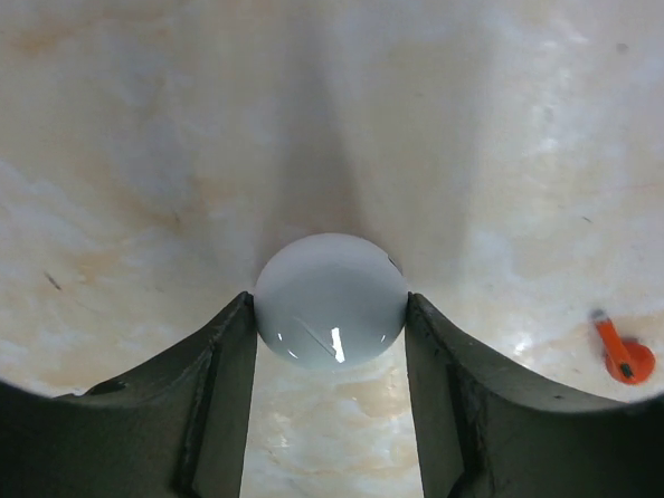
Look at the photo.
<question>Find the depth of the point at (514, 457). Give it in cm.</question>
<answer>6.1 centimetres.</answer>
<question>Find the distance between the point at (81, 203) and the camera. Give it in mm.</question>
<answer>140 millimetres.</answer>
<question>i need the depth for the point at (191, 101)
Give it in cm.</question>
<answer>12.4 centimetres.</answer>
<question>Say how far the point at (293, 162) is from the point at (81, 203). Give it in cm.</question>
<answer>7.1 centimetres.</answer>
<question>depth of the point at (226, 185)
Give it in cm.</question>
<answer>13.7 centimetres.</answer>
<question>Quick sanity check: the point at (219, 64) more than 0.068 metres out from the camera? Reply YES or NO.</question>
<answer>YES.</answer>
